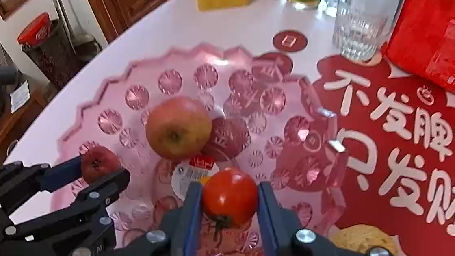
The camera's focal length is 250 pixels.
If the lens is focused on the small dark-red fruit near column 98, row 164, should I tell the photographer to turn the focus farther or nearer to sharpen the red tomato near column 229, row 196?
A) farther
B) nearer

B)

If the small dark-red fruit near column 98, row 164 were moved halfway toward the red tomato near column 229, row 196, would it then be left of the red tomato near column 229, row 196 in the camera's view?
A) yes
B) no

A)

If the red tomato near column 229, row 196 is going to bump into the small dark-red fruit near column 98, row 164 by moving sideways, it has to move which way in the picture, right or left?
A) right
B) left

B)

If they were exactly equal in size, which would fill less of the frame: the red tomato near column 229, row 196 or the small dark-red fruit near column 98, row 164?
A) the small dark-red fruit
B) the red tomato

A)

